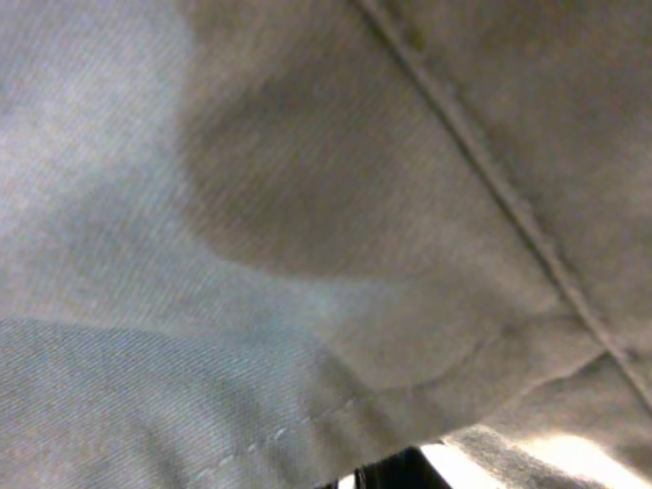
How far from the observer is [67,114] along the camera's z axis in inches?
2.51

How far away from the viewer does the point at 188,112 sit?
6.1 cm

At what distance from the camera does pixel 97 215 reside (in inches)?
2.67

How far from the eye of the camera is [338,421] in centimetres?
7.3

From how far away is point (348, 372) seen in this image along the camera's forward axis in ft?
0.254

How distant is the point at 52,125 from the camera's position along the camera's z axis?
0.212ft

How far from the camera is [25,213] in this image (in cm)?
6.8

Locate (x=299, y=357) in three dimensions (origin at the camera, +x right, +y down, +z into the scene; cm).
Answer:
(-0.5, 2.0, 7.8)

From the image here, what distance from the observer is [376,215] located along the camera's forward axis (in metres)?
0.068

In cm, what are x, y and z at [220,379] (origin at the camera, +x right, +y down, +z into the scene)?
(-1.9, 2.4, 8.0)

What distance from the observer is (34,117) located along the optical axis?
0.064 m
